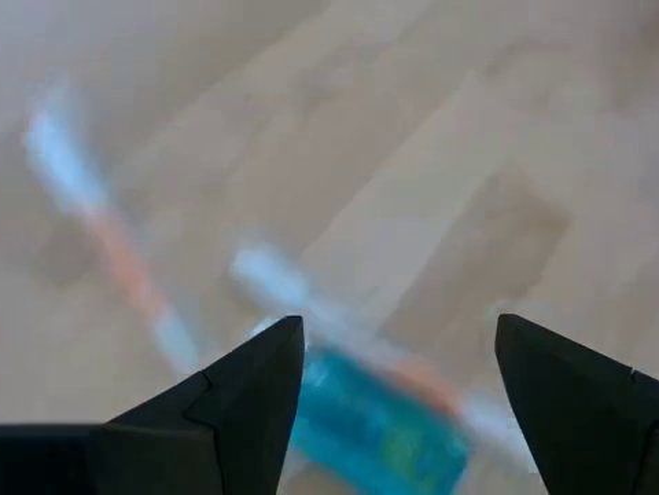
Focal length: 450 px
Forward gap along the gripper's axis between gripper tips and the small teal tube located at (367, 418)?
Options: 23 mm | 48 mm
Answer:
48 mm
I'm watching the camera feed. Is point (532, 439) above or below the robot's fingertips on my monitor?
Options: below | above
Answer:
below
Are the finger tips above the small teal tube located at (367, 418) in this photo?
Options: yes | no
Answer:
yes
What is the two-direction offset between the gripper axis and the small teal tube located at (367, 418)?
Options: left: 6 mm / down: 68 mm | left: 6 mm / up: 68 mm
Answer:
left: 6 mm / down: 68 mm
